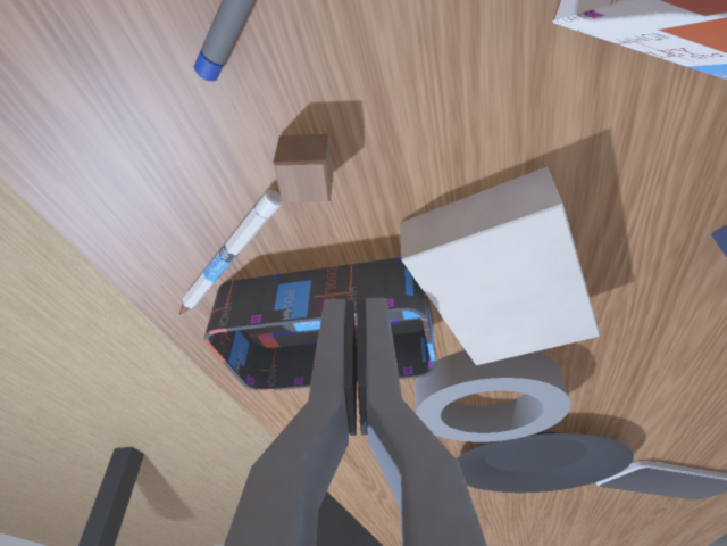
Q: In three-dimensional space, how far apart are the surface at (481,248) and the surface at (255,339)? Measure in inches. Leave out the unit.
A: 6.9
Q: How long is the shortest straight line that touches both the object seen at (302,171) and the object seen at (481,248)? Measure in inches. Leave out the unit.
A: 1.7
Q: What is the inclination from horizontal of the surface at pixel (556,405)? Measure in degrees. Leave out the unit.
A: 0
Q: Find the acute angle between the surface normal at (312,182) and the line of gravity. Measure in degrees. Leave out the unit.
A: 0
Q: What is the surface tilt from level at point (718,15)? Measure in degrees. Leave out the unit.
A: 62
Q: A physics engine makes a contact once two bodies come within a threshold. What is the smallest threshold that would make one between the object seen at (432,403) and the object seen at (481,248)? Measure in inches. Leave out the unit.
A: 0.9
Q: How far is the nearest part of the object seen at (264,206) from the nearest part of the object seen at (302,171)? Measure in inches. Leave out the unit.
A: 0.5
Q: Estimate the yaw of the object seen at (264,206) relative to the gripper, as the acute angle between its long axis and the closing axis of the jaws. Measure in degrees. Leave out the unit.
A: 50
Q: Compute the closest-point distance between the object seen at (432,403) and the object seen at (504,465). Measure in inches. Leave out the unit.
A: 0.8
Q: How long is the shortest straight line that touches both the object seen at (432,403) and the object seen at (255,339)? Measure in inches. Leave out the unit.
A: 1.5
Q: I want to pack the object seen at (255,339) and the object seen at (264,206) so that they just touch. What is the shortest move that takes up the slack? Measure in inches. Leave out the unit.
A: 0.2
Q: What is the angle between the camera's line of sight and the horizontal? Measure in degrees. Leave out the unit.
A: 41
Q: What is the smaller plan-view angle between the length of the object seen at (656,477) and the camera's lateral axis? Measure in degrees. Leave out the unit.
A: 19
